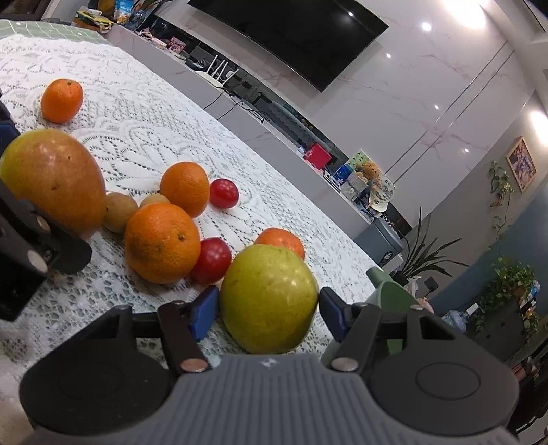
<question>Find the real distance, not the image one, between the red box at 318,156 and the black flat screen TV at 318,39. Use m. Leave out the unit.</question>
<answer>0.793</answer>
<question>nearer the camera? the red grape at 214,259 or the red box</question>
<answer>red grape</answer>
